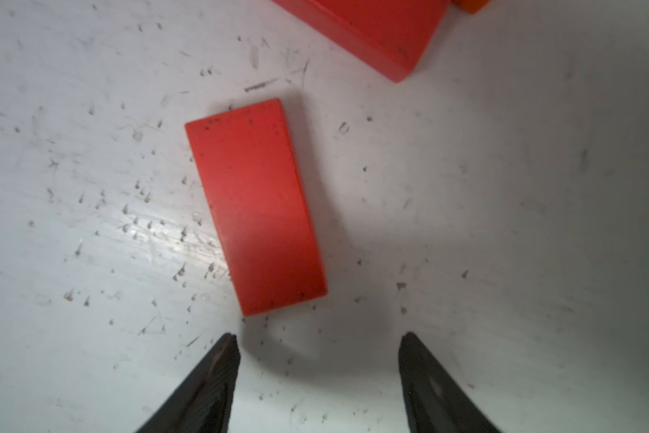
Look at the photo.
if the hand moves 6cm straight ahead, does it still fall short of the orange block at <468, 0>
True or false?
false
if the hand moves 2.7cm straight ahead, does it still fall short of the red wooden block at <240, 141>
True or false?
false
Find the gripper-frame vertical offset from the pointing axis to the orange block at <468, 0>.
Go 10.4cm up.
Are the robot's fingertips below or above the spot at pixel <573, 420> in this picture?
In the picture, the robot's fingertips are above the spot at pixel <573, 420>.
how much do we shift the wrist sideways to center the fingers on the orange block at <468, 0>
My estimate is 4.7cm right.
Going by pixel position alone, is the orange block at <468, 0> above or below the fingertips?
The orange block at <468, 0> appears above the fingertips in the frame.
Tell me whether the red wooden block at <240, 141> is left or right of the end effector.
From what I can see, left.
